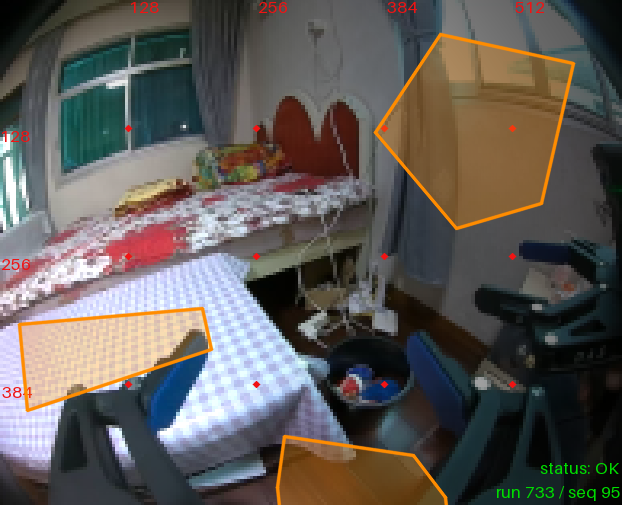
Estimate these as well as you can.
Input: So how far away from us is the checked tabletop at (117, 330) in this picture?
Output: 16.1 inches.
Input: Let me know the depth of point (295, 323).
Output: 41.4 inches.
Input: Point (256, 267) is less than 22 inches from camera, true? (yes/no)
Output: No.
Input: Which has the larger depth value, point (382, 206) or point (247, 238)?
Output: Point (382, 206).
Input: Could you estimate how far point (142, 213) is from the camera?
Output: 40.9 inches.
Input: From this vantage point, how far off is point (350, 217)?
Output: 40.5 inches.
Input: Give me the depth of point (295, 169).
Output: 58.6 inches.
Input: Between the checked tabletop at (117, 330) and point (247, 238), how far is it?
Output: 20.5 inches.
